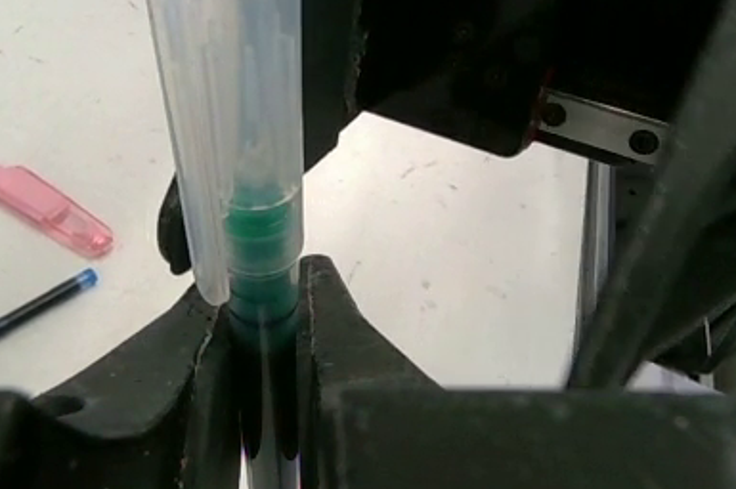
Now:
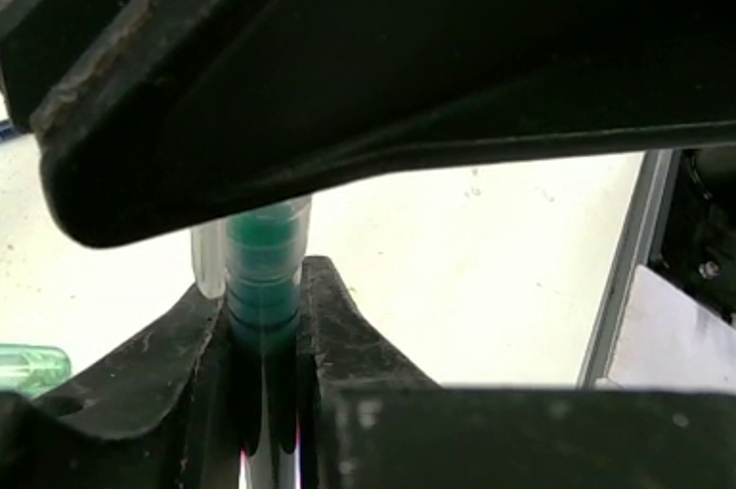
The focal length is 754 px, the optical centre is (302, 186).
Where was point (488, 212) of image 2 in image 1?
[444, 321]
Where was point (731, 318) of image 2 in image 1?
[697, 377]
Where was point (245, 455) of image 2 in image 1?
moved
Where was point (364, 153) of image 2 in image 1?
moved
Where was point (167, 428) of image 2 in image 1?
on the gripper
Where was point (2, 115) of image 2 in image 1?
out of view
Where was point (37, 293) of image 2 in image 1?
out of view
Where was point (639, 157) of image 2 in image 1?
[575, 237]
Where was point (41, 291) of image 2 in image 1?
out of view
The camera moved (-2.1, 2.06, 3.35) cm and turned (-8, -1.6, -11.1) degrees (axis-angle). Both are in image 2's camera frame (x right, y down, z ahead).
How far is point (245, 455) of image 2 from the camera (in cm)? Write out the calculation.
In image 1: it moved, so can't triangulate
Estimated depth ≈ 12.5 cm
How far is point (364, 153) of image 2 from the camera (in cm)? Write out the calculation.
In image 1: it moved, so can't triangulate
Estimated depth ≈ 7.0 cm
